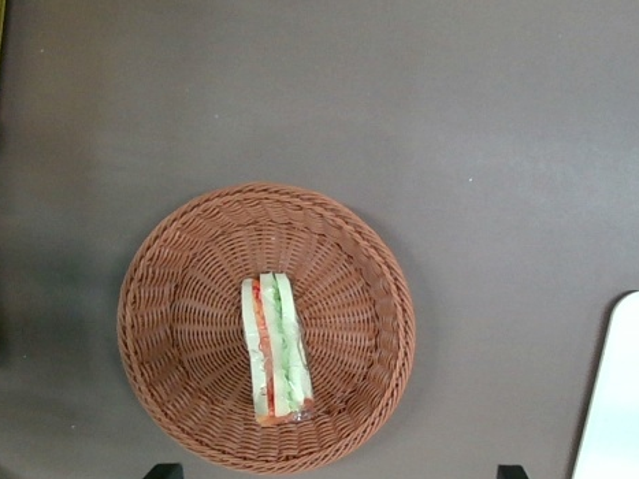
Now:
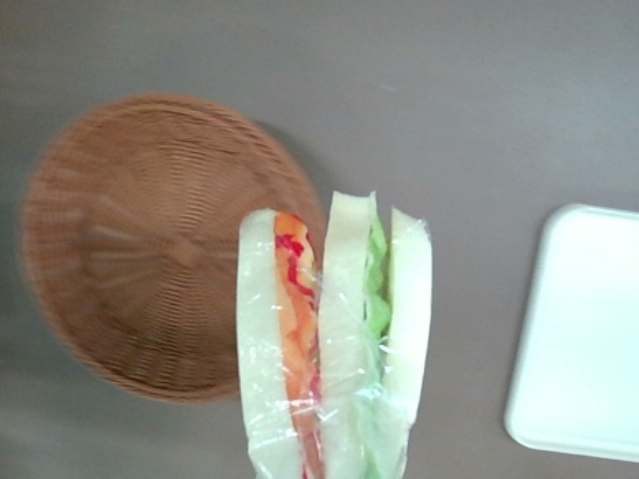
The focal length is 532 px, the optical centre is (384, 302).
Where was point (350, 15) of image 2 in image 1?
[440, 115]
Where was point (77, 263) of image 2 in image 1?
[165, 335]
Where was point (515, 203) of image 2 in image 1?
[582, 286]
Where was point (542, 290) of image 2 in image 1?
[605, 367]
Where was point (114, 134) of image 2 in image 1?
[215, 217]
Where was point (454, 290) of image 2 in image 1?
[523, 366]
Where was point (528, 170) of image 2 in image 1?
[595, 257]
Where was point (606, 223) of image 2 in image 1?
out of view
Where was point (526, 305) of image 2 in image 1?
[589, 381]
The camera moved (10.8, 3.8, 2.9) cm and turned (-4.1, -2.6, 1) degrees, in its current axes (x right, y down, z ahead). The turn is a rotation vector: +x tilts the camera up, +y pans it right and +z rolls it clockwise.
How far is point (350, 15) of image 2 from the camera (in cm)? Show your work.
Match in image 1: (440, 115)
Lens distortion: small
Without the rotation = (440, 115) rotated by (4.1, 2.6, -1) degrees = (463, 69)
Shift in x = 463 - 350 = 113 px
Pixels from centre = 463 - 384 = 79 px
Depth = (focal length · move right - pixels from centre · move ahead) / shift = (532 · 10.8 - 79 · 2.9) / 113 = (5745.6 - 229.1) / 113 = 5516.5 / 113 = 48.8 cm
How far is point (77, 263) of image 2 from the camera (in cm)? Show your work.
Match in image 1: (165, 335)
Lens distortion: small
Without the rotation = (165, 335) rotated by (4.1, 2.6, -1) degrees = (193, 300)
Shift in x = 193 - 77 = 116 px
Pixels from centre = 193 - 384 = -191 px
Depth = (focal length · move right - pixels from centre · move ahead) / shift = (532 · 10.8 - (-191) · 2.9) / 116 = (5745.6 - (-553.9)) / 116 = 6299.5 / 116 = 54.3 cm
